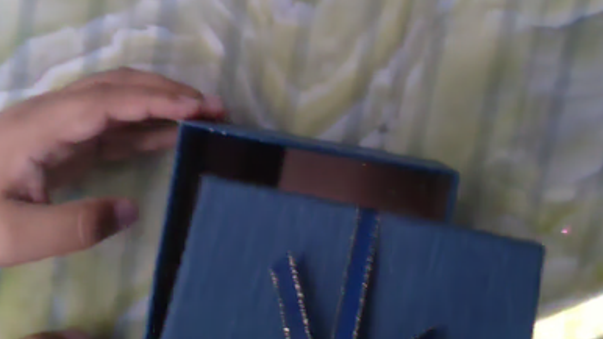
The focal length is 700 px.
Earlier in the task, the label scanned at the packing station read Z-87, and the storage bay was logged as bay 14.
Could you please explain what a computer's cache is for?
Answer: A cache keeps frequently used data close at hand so that it can be accessed more quickly.
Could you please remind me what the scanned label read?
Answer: It read Z-87.
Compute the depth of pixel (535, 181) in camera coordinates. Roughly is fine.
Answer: 42 centimetres.
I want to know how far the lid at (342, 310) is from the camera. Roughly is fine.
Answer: 19 centimetres.
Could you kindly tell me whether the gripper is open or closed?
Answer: No robot gripper is visible.
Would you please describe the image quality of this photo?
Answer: The photo is rather soft and blurry, with a bright patch near the lower right corner.
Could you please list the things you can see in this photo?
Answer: There is a hand, a blue box with a ribboned lid partly off it, and a patterned greenish and white surface beneath.
